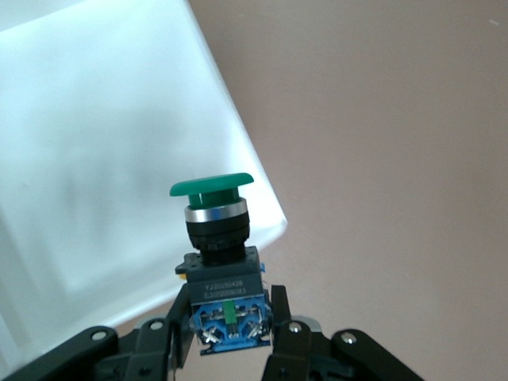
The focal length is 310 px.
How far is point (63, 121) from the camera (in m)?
0.269
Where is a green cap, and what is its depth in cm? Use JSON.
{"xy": [211, 186], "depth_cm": 13.0}
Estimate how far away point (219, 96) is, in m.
0.286
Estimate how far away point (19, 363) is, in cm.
26.9
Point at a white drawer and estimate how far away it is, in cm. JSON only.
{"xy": [95, 151], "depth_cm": 27.3}
